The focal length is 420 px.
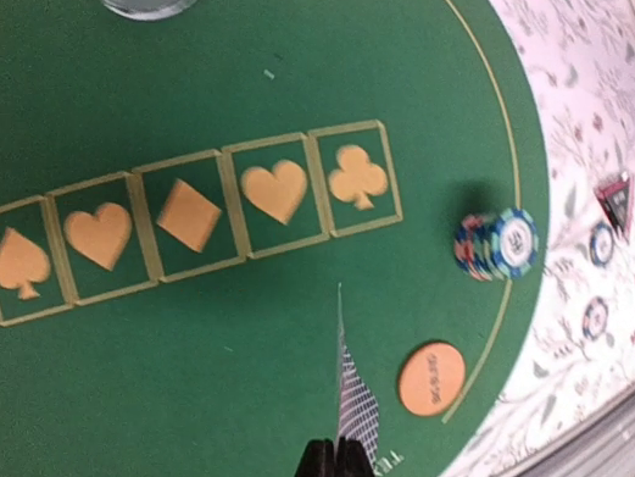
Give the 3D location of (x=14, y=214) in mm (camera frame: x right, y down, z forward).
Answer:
(-147, -12, 165)

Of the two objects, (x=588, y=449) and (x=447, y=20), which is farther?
(x=588, y=449)

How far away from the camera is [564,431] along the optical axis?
308 mm

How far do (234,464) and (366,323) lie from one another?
0.111m

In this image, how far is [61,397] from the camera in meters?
0.176

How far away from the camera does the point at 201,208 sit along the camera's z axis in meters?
0.196

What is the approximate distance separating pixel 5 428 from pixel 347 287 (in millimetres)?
209

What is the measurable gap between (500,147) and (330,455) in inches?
9.20

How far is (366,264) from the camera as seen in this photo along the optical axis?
8.90 inches

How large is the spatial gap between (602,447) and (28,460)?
51.0 centimetres

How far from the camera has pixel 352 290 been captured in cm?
22.5

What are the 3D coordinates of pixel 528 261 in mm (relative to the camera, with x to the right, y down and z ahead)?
(127, 14, 229)

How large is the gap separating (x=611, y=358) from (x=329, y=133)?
1.138ft

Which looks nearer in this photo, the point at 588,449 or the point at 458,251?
the point at 458,251

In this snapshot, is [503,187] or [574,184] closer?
[503,187]

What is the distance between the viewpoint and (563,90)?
277 mm

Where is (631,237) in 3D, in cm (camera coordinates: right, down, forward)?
(30.4, -0.2, 32.3)

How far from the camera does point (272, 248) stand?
209mm

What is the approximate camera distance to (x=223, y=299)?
7.95 inches

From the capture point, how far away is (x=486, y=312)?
10.17 inches

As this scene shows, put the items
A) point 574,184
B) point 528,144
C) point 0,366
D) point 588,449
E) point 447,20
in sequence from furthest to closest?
1. point 588,449
2. point 574,184
3. point 528,144
4. point 447,20
5. point 0,366

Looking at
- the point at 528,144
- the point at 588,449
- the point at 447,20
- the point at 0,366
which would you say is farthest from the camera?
the point at 588,449

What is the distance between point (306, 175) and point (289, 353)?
94 millimetres
